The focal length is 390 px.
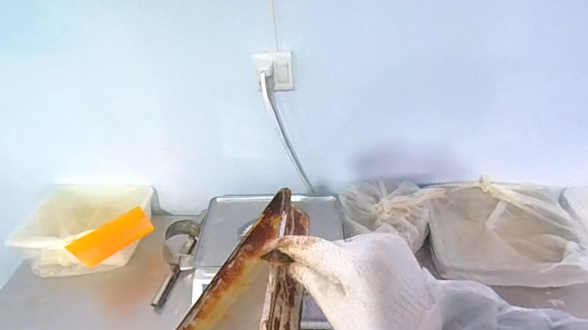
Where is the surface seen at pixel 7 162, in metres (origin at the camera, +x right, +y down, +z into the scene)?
(-1.456, -0.012, 2.001)

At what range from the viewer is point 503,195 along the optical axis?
102.3 centimetres

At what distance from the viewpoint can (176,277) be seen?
971mm

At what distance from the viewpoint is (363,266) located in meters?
0.313

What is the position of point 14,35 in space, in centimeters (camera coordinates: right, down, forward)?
(-135.3, -62.6, 190.8)

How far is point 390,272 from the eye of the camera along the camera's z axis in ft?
1.036

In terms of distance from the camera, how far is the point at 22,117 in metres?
1.935

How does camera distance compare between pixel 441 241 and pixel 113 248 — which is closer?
pixel 441 241

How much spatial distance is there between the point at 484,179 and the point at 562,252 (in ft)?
0.802

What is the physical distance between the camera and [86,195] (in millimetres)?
1077

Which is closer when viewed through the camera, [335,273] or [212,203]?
[335,273]

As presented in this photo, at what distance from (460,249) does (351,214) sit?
0.832 feet

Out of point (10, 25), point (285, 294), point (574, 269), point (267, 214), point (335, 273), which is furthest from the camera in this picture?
point (10, 25)

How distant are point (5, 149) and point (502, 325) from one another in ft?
7.764

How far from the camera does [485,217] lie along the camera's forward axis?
1.002 meters

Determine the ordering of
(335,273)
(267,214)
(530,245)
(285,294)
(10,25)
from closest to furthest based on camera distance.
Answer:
1. (335,273)
2. (285,294)
3. (267,214)
4. (530,245)
5. (10,25)

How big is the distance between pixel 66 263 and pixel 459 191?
103.9cm

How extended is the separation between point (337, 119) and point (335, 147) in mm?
82

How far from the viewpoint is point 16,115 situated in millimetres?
1926

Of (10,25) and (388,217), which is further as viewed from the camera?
(10,25)

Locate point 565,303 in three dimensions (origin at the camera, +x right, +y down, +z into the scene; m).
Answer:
(0.619, 0.315, 0.897)

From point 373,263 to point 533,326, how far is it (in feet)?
0.441

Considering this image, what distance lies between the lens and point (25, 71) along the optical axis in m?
1.934
